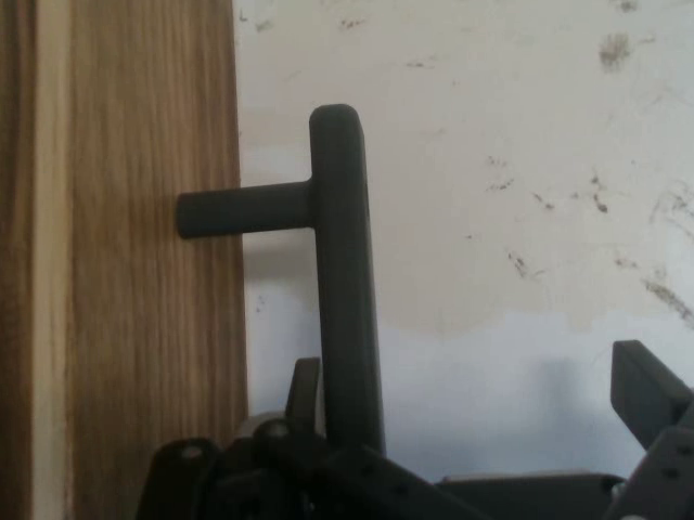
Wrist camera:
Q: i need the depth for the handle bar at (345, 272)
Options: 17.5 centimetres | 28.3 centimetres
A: 17.5 centimetres
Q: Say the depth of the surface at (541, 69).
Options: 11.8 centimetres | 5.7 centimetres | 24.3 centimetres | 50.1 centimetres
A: 24.3 centimetres
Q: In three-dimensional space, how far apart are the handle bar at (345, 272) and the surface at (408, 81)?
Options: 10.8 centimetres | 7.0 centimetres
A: 10.8 centimetres
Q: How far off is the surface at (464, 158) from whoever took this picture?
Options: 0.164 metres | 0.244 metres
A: 0.244 metres
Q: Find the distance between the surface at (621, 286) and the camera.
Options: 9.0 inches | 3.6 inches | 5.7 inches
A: 9.0 inches
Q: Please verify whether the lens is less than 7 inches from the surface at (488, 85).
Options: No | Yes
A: No
